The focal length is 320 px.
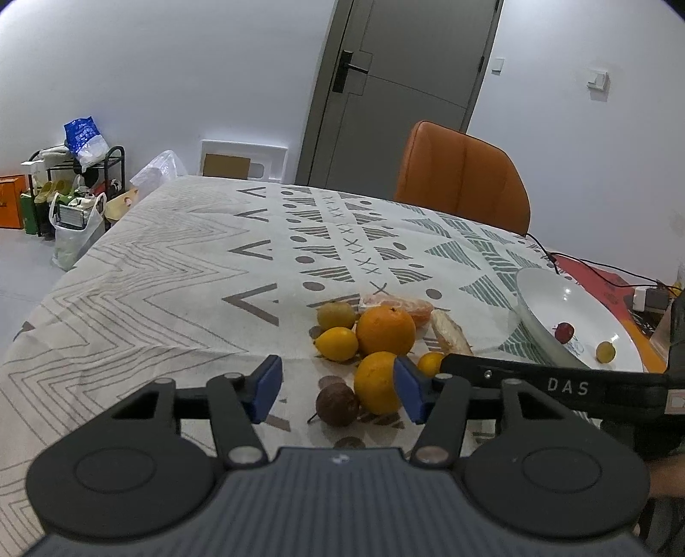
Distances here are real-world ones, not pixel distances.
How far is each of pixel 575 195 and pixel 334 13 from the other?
4.425ft

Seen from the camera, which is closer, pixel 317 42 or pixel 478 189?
pixel 478 189

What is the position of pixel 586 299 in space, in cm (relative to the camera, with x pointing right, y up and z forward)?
(33.5, -1.7, 33.9)

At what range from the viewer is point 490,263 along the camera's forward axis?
0.409 metres

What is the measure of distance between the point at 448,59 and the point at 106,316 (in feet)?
6.029

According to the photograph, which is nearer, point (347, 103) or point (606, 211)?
point (606, 211)

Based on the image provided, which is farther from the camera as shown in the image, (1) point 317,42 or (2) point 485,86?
(2) point 485,86

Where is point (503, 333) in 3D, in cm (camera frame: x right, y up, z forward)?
(16.1, -4.6, 28.2)

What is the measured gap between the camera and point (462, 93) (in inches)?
56.78

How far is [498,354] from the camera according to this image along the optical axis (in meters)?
0.256

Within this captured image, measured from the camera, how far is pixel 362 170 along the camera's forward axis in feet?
5.392

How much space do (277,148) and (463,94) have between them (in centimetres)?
106.8

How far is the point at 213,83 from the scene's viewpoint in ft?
4.077

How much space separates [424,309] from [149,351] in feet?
0.689

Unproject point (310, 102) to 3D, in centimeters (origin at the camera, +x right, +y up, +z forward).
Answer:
(-14.6, 91.2, 139.3)

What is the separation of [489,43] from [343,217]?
1.731 metres

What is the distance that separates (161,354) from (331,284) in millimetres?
151

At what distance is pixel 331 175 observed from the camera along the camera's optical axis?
163.7 cm

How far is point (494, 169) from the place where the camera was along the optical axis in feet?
2.608

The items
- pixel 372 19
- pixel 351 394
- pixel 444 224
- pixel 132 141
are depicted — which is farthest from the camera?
pixel 132 141

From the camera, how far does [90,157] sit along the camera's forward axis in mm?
1111

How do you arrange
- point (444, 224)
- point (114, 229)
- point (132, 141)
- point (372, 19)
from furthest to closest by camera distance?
1. point (132, 141)
2. point (372, 19)
3. point (444, 224)
4. point (114, 229)

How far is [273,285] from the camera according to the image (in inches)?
10.04
